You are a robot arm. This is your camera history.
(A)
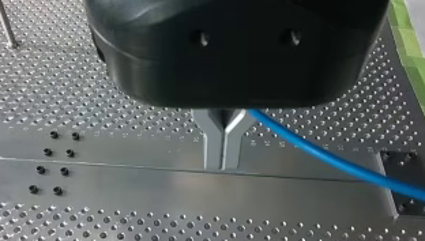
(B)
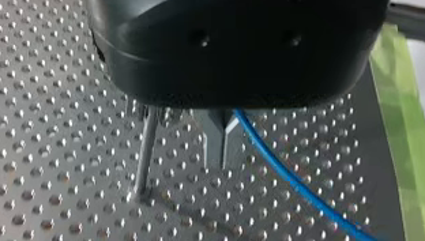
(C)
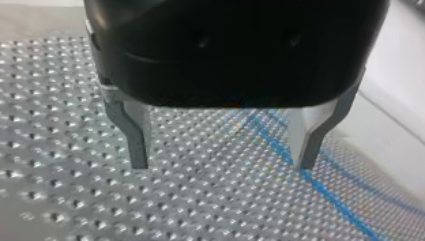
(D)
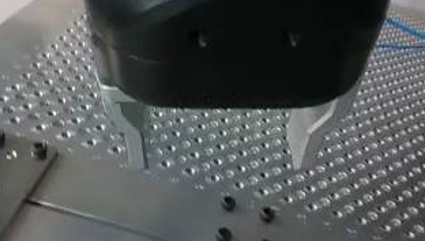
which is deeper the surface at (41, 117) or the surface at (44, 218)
the surface at (41, 117)
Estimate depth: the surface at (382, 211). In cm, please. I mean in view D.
about 34.4 cm
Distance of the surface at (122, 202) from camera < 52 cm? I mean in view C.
yes
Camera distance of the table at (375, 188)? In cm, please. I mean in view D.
about 36.6 cm
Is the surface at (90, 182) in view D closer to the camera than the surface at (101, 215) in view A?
yes
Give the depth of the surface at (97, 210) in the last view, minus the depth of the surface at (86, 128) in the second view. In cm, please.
-7.8 cm
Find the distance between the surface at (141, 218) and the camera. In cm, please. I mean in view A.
about 48.7 cm
